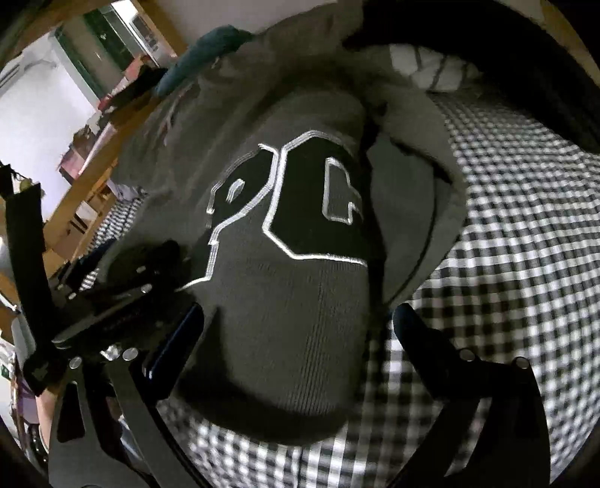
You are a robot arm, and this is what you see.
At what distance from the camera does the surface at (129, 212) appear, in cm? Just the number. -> 50.0
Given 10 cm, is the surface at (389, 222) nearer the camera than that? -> no
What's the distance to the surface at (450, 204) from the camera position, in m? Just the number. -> 0.137
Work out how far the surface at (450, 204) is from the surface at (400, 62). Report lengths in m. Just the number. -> 0.296
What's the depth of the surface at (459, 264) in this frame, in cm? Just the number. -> 14.3
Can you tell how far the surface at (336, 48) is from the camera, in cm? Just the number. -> 25.6
